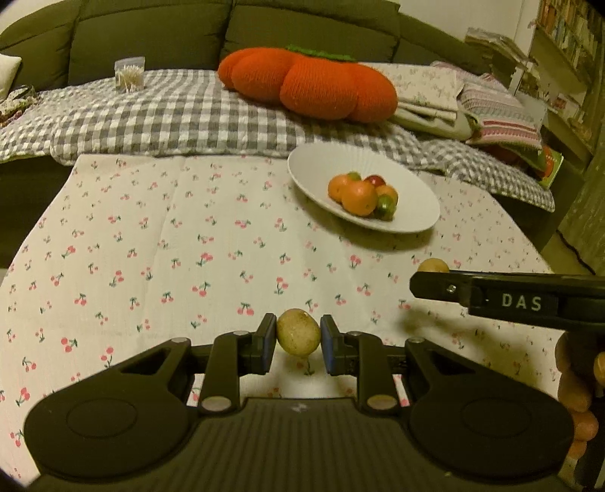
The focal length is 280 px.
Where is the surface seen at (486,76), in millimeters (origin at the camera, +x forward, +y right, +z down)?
(692, 675, -642)

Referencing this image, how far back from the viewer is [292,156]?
350 millimetres

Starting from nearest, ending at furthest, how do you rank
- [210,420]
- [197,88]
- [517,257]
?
[210,420] < [517,257] < [197,88]

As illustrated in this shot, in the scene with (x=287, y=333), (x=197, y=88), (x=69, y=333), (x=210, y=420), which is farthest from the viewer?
(x=197, y=88)

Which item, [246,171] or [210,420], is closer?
[210,420]

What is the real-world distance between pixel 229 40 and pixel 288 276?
2.813ft

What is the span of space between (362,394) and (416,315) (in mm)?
209

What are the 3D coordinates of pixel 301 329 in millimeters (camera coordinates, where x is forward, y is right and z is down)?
(139, 1, 38)

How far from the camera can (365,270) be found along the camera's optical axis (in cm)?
28.1

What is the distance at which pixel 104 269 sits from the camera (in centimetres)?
21.7

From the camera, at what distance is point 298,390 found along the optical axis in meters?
0.18

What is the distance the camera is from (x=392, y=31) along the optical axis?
722mm

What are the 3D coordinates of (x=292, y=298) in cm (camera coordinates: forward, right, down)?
(24.0, -0.5, 3.7)

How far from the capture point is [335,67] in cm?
40.5

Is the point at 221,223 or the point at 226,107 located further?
the point at 226,107

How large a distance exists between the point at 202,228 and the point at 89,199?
6.73 inches

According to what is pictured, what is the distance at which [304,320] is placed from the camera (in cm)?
14.3

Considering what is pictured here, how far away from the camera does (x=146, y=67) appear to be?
0.64 metres

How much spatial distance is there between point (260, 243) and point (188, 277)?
0.08 m

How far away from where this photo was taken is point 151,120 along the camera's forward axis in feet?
1.17

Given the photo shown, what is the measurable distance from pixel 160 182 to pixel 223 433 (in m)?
0.35

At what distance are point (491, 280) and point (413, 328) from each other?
9.2cm

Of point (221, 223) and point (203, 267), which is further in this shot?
point (221, 223)
